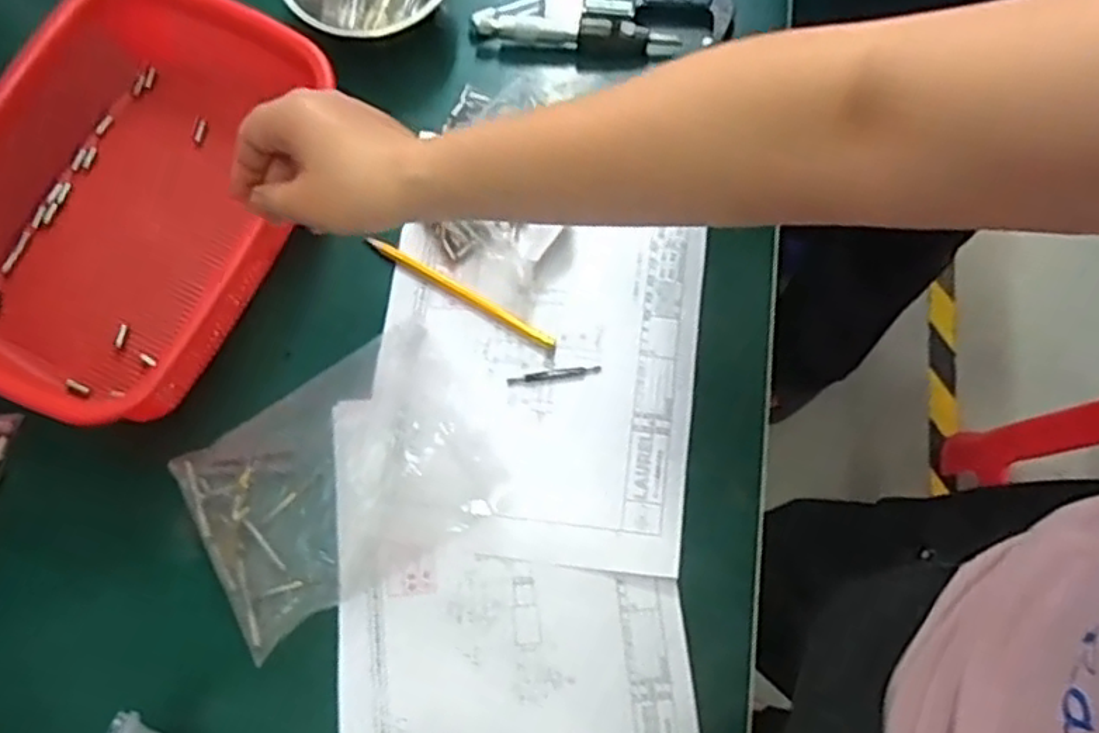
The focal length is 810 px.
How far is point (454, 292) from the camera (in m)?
0.556
